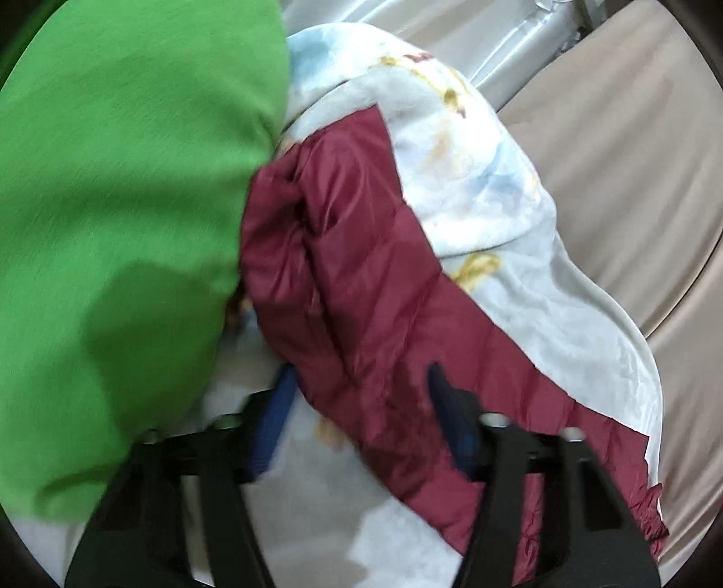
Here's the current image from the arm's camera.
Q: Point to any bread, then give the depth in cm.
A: I can't spot any bread.
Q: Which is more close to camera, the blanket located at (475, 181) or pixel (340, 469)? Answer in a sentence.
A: Pixel (340, 469) is closest.
